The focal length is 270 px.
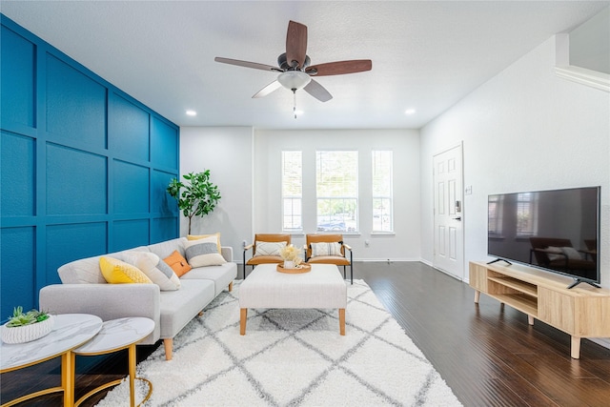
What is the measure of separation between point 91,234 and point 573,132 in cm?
535

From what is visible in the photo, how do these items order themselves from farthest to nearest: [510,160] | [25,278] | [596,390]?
[510,160] → [25,278] → [596,390]

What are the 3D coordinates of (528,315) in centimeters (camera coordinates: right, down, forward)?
(231, 116, 277)

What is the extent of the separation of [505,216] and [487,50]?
1.84 metres

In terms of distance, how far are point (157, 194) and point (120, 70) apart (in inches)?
85.7

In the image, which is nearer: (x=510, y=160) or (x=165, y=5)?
(x=165, y=5)

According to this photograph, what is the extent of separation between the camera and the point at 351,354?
7.18ft

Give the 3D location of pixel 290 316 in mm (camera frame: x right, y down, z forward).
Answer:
(-162, 1241, 2938)

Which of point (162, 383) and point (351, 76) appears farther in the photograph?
point (351, 76)

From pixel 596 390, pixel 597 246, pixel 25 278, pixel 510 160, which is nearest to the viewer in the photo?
pixel 596 390

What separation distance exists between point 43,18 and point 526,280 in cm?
500

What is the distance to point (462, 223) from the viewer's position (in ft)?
14.1

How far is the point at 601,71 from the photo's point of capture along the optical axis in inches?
93.0

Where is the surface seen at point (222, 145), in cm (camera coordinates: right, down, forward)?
(-171, -121, 558)

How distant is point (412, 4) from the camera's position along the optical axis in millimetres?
2219

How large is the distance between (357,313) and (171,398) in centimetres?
197

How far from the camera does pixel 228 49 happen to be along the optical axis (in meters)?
2.86

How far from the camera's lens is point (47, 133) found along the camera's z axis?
2.74 m

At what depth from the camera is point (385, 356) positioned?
2.14m

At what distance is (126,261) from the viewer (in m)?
2.49

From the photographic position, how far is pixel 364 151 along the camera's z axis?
5.94m

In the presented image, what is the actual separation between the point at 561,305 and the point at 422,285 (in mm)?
2007

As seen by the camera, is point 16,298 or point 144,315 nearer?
point 144,315
